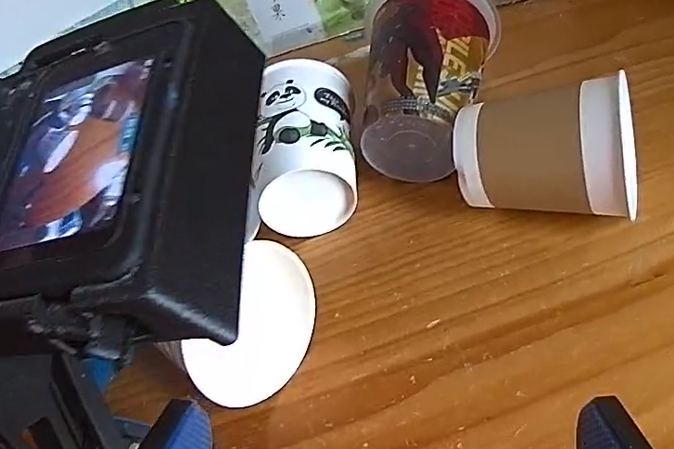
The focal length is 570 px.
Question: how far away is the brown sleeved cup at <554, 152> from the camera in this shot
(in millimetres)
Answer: 247

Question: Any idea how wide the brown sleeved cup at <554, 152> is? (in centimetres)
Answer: 5.6

